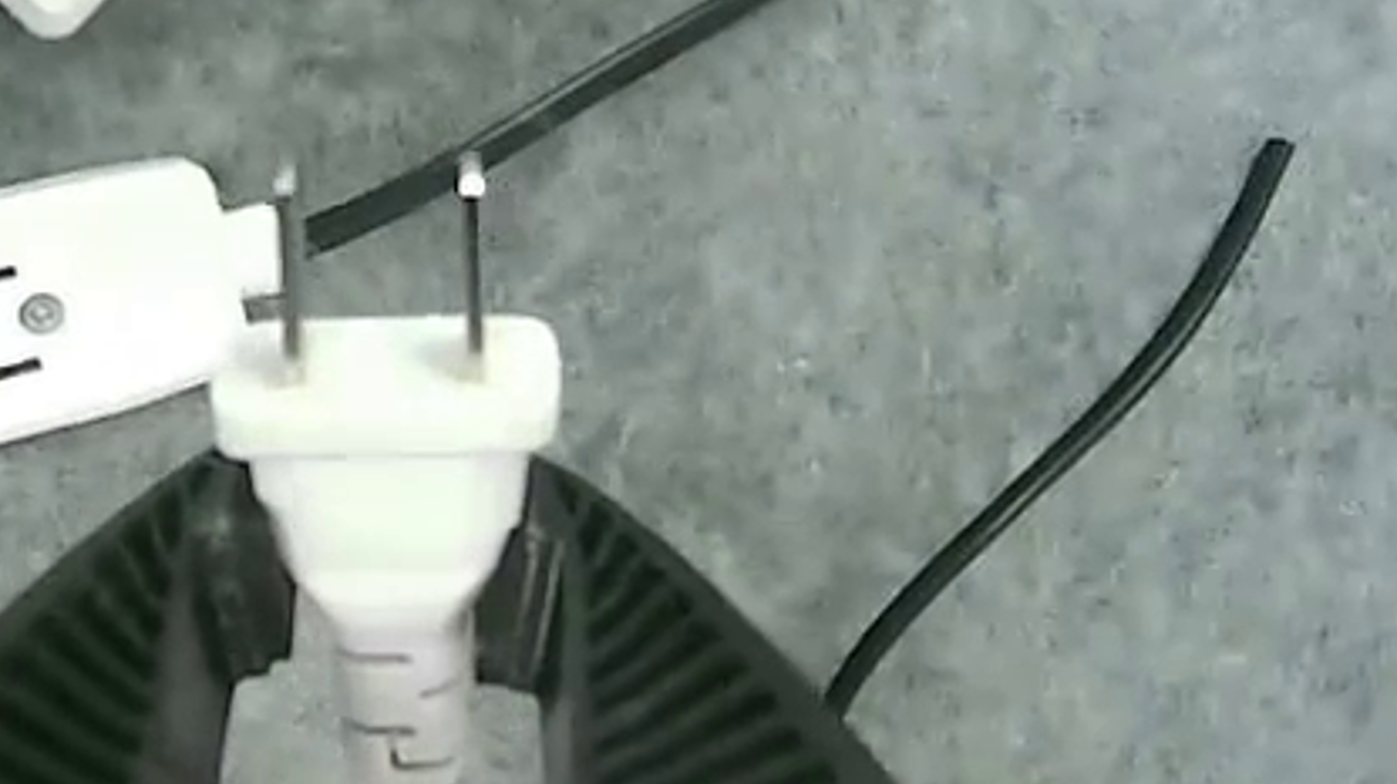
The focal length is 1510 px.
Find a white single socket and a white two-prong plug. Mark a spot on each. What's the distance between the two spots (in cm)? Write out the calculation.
White single socket: at (8, 328), depth ≈ 18.7 cm
White two-prong plug: at (388, 429), depth ≈ 11.3 cm
Offset in the image plane ≈ 5.2 cm
Depth offset = 18.7 − 11.3 = 7.4 cm
Distance = √(offset in the image plane² + depth offset²) = √(5.2² + 7.4²) = 9.0 cm
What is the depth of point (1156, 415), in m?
0.24
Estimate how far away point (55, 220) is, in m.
0.19
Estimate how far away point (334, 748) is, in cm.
22.9
